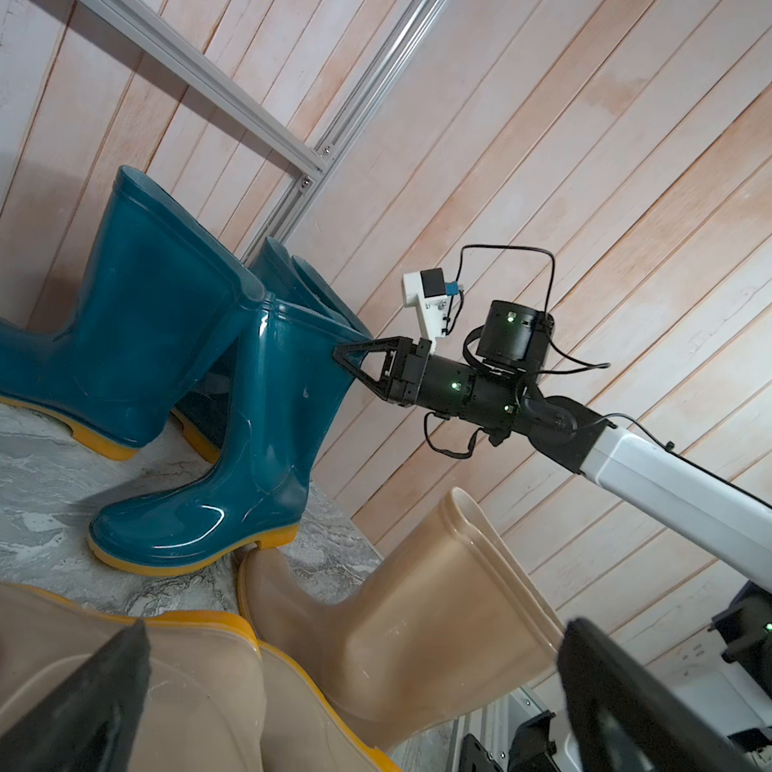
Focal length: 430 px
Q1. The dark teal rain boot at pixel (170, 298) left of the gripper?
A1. Yes

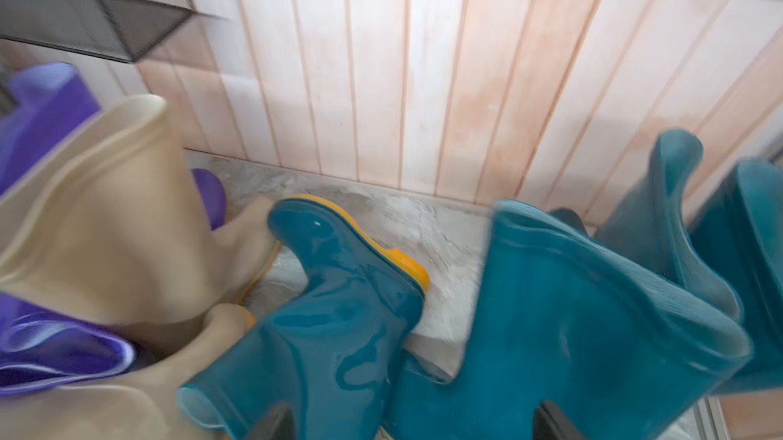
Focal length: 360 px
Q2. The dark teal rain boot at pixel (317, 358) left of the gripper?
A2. Yes

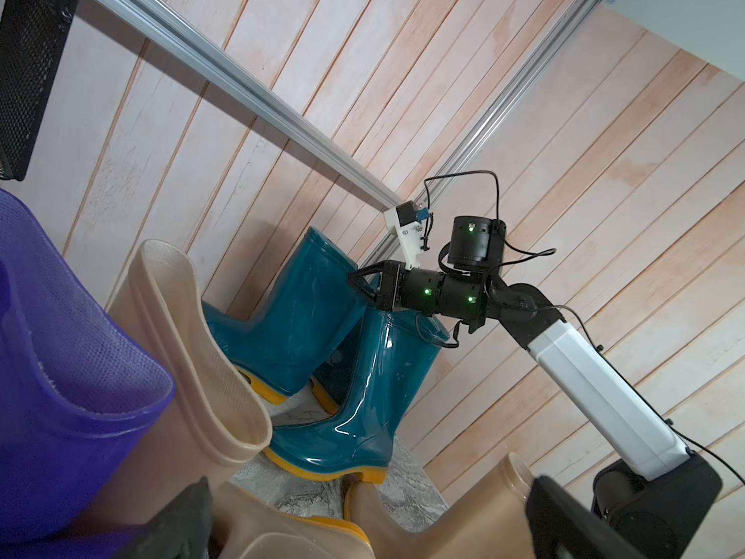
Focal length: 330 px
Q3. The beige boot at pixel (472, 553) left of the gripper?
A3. No

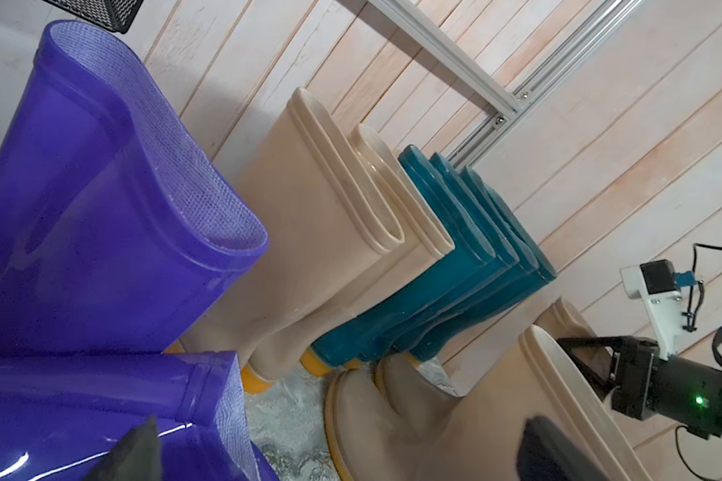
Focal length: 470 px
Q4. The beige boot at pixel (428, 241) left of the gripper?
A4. No

